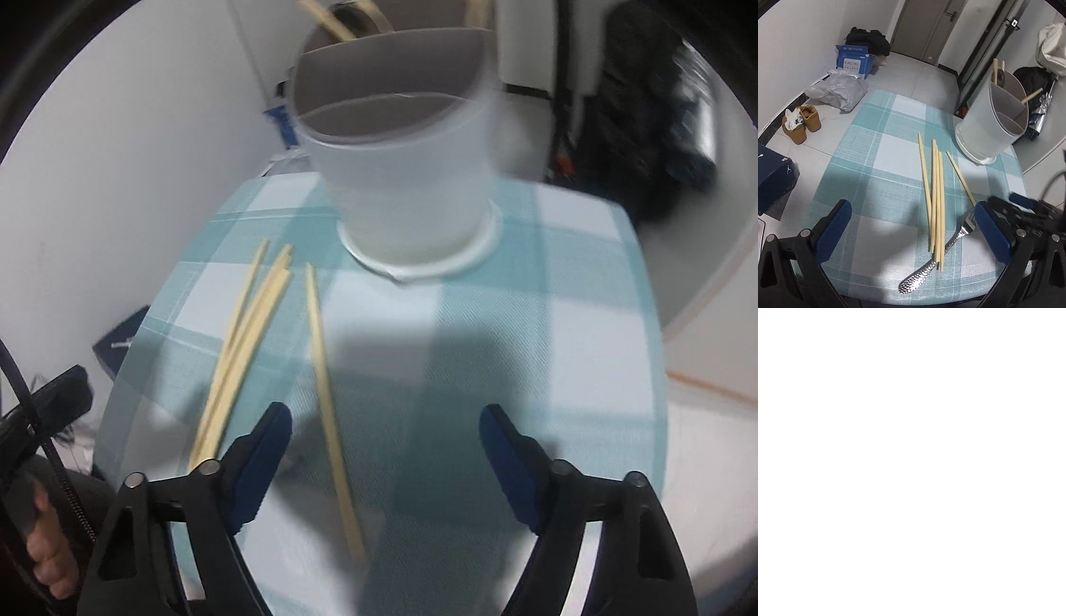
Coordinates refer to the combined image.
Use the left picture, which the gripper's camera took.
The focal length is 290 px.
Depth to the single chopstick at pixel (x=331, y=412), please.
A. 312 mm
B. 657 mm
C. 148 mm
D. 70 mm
C.
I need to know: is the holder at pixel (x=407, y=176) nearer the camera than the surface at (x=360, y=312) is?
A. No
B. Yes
B.
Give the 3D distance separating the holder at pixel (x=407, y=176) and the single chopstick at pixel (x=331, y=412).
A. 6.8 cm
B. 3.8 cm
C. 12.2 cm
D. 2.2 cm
C.
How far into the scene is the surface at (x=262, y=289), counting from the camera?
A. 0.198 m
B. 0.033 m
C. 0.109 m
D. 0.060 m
A.
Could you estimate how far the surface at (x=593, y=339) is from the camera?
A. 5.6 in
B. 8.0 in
A.
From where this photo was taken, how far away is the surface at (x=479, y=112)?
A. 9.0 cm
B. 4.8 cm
A.
